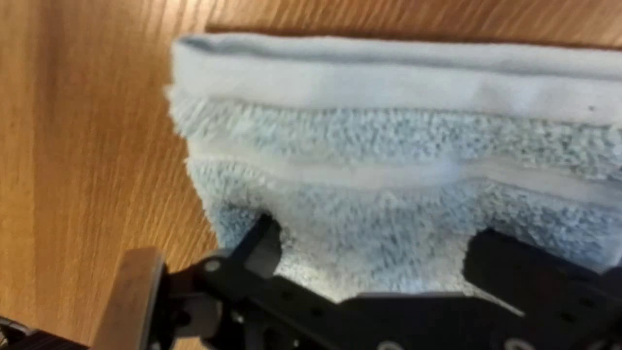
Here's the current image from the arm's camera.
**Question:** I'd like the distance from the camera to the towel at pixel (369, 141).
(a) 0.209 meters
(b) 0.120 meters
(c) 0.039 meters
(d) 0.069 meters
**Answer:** b

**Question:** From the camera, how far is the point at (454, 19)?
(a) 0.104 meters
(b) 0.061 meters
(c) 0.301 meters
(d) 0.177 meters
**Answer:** a

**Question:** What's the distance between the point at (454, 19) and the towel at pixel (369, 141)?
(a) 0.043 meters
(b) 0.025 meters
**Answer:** a

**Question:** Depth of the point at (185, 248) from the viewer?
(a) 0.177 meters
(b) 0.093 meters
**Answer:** a

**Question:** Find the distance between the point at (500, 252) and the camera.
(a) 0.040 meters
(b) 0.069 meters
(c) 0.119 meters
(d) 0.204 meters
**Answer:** c

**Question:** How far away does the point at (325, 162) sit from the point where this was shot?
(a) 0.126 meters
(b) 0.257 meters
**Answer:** a

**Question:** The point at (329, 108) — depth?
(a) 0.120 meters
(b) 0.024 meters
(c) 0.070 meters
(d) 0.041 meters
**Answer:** a

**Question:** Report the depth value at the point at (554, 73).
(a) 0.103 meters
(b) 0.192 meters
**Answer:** a

